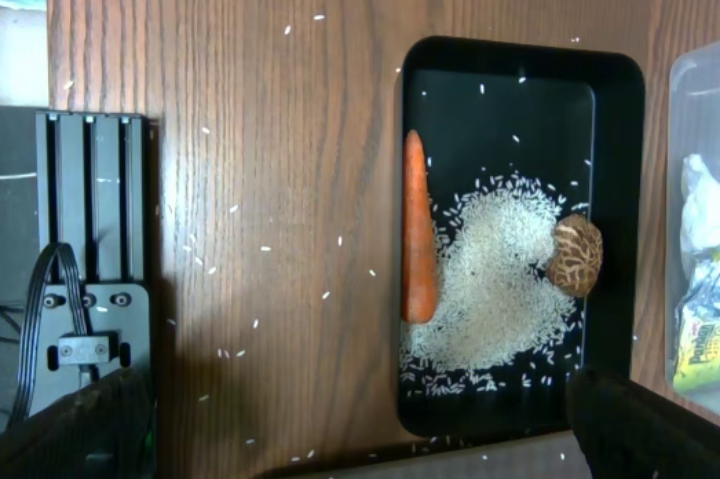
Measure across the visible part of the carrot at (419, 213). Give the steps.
Real span ≈ 13.0 cm
Opposite edges: (419, 136), (419, 322)
Span in the image = 322 - 136 = 186 px
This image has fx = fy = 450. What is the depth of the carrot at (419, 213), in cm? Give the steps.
Depth = focal length × real span / span in the image = 450 × 13.0 / 186 = 31.5 cm
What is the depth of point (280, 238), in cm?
31.5
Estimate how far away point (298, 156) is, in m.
0.313
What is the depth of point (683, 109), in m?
0.365
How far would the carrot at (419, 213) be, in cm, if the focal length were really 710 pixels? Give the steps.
Depth = focal length × real span / span in the image = 710 × 13.0 / 186 = 49.6 cm
